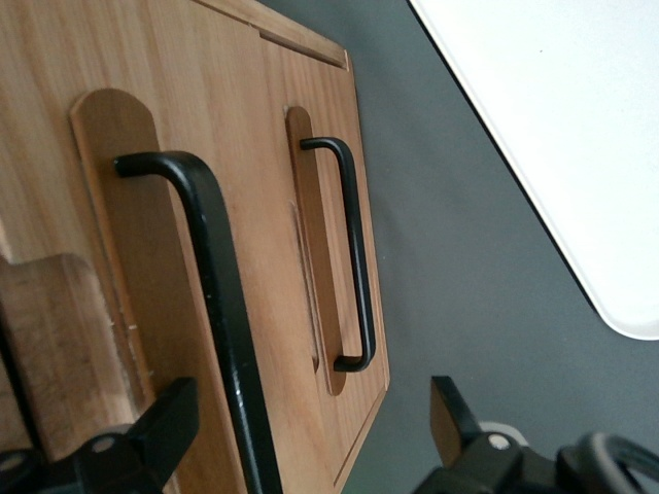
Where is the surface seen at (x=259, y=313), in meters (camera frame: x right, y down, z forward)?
(-0.039, 0.035, 0.210)

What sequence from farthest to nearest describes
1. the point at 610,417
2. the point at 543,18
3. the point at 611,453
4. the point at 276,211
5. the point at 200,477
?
the point at 610,417 → the point at 543,18 → the point at 276,211 → the point at 200,477 → the point at 611,453

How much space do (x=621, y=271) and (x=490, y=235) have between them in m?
0.106

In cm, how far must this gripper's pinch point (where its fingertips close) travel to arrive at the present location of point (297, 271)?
10.5

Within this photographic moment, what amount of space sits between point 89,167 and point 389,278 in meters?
0.325

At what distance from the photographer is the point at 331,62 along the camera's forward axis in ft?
1.104

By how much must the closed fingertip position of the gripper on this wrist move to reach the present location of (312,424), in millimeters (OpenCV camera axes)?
(-5, 64, 106)

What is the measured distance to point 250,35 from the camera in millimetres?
218

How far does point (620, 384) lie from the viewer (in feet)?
1.147

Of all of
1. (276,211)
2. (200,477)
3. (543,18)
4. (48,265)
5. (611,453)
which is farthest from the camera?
(543,18)

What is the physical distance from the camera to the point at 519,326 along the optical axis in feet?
1.220

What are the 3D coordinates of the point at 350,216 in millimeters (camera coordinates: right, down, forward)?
(11, -21, 271)

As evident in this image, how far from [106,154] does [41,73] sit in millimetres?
26

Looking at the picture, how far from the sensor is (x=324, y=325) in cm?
28.4

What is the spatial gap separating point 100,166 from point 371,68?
0.974ft

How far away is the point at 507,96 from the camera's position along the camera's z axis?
1.063 ft

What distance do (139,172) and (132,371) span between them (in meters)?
0.066

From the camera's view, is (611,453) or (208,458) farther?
(208,458)

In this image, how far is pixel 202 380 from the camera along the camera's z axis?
0.154 metres

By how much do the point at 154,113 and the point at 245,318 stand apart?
0.085m

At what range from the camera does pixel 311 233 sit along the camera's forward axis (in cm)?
26.8

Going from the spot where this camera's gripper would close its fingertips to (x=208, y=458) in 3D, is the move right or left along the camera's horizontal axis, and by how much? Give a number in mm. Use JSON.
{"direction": "left", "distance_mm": 40}

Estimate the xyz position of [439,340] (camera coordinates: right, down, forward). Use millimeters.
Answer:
(108, 96, 408)

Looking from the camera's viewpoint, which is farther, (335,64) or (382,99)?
(382,99)

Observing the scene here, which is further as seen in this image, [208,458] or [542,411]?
[542,411]

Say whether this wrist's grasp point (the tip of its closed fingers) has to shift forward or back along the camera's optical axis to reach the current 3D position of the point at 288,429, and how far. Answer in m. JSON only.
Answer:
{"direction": "forward", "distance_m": 0.077}

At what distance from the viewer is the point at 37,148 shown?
10.9 cm
